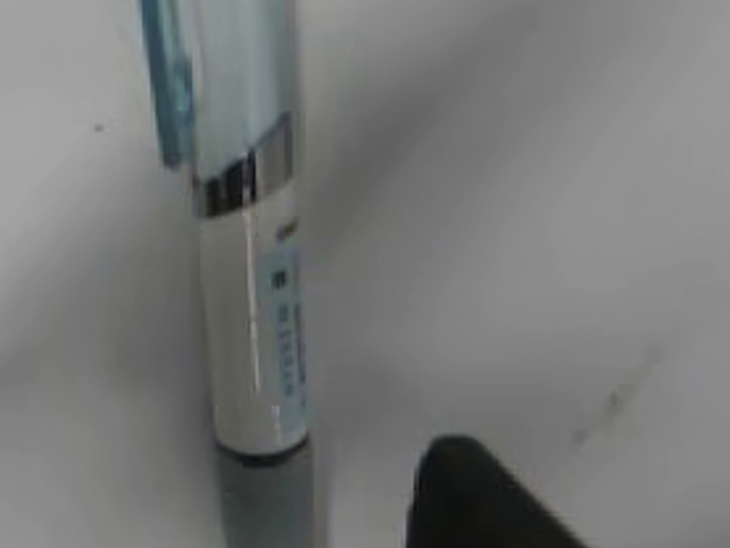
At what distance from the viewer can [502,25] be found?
14.2cm

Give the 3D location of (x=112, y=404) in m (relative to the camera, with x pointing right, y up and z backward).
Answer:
(-0.031, -0.016, -0.157)

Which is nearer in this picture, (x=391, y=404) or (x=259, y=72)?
(x=259, y=72)

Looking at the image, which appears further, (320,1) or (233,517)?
(233,517)

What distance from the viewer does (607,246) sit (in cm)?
15.6

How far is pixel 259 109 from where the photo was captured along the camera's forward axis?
13.6 cm

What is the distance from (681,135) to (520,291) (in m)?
0.025

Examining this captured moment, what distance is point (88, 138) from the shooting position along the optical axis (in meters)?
0.142

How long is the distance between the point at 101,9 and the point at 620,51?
0.056m

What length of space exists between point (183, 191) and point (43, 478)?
4.4cm

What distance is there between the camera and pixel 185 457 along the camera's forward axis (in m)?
0.162

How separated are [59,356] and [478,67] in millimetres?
60

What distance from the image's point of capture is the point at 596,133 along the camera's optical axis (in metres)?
0.149

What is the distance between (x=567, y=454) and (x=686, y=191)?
0.122 feet

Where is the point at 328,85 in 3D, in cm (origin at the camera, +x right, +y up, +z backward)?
(-0.4, 2.1, -14.3)

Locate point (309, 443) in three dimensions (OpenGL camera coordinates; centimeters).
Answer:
(-0.7, -2.1, -15.8)

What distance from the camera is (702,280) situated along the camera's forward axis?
0.159 m

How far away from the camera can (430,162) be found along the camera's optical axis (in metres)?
0.148

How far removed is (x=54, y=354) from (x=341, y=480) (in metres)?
0.040

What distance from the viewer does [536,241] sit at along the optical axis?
15.4cm

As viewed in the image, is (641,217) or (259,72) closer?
(259,72)
